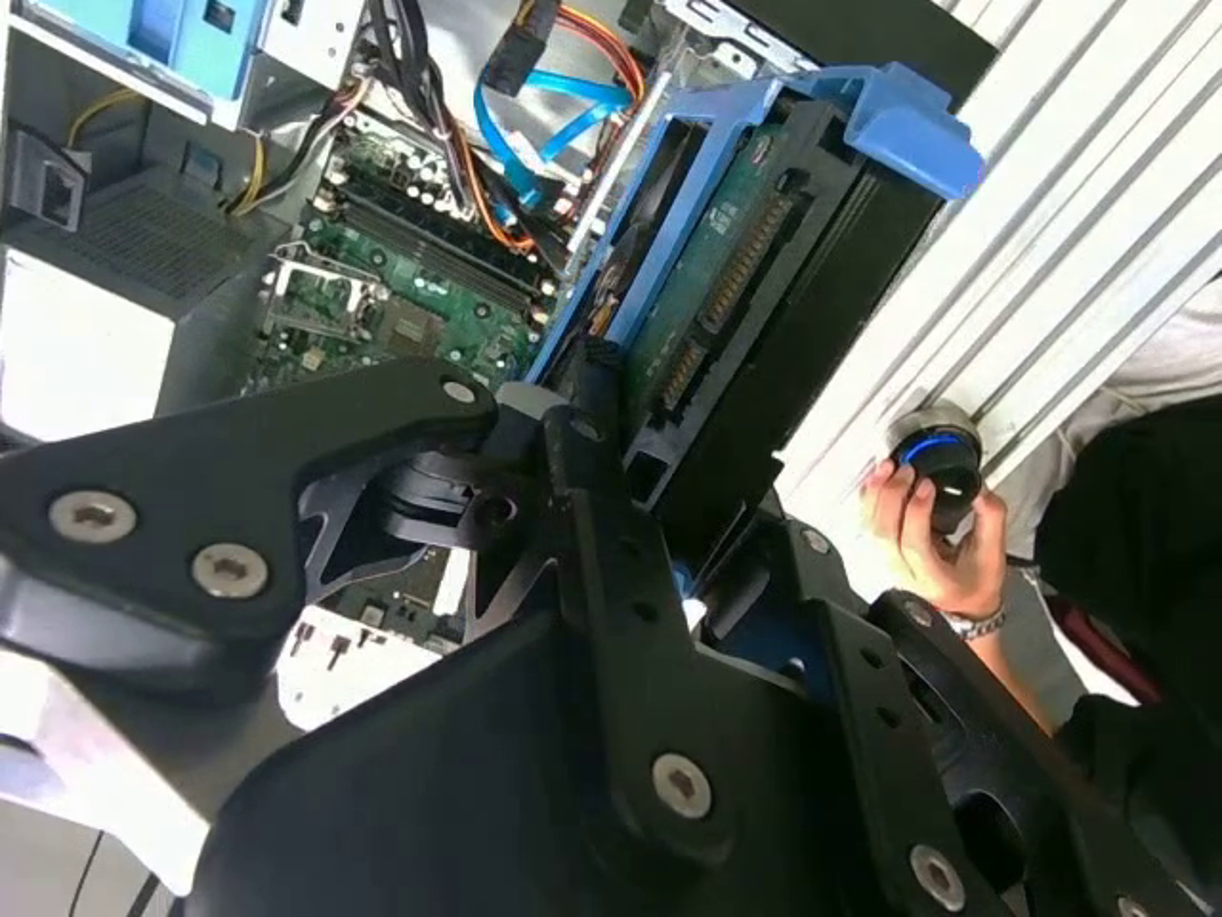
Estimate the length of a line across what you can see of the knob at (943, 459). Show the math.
Physical span ≈ 7.7 cm
Edges: (914, 412), (971, 505)
Span in the image = √((971 − 914)² + (505 − 412)²) = 109 px
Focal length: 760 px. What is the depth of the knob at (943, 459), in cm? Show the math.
Distance from the camera = focal length × physical span / span in the image = 760 × 7.7 / 109 = 53.7 cm
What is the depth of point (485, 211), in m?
0.424
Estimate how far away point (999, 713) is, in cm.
10.3
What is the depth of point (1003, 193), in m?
0.470
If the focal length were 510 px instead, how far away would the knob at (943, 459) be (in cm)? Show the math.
Distance from the camera = focal length × physical span / span in the image = 510 × 7.7 / 109 = 36.0 cm
